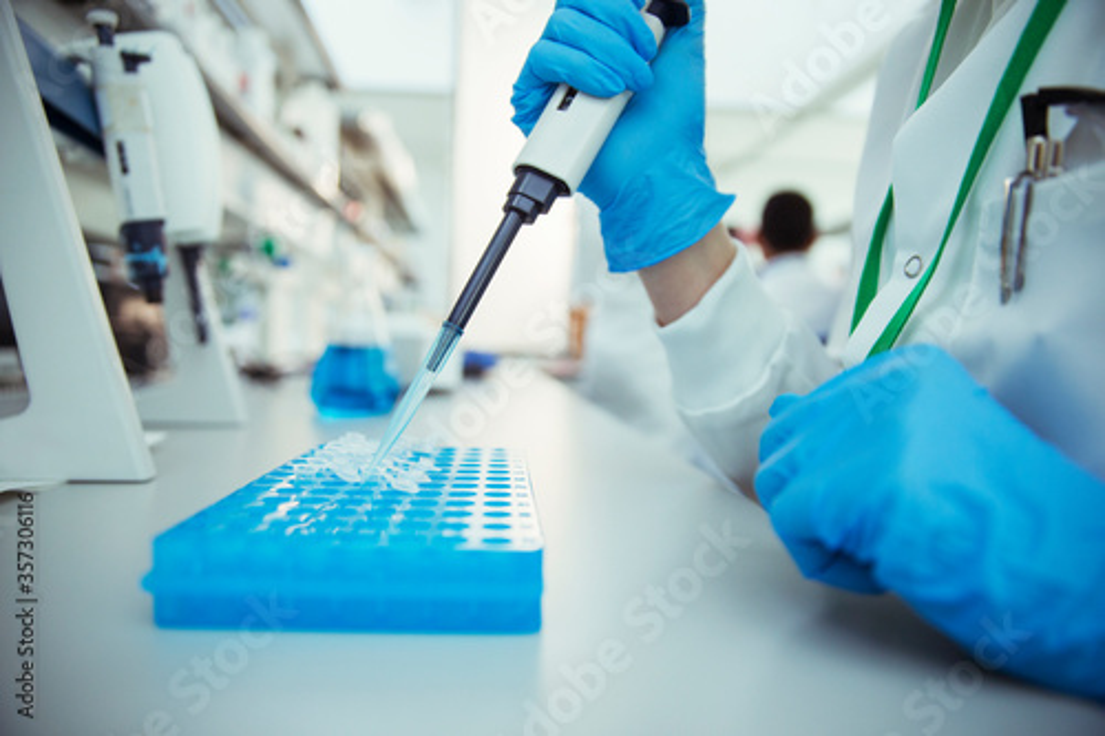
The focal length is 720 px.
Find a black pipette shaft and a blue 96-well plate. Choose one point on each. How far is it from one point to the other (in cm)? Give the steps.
Black pipette shaft: pixel (487, 268), depth ≈ 22.8 cm
Blue 96-well plate: pixel (361, 551), depth ≈ 15.6 cm
Offset in the image plane ≈ 7.4 cm
Depth offset = 22.8 - 15.6 = 7.2 cm
Total distance = √(offset in the image plane² + depth offset²) = √(7.4² + 7.2²) = 10.3 cm
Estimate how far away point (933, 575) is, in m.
0.15
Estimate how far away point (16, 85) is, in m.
0.23
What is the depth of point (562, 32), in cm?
25.3
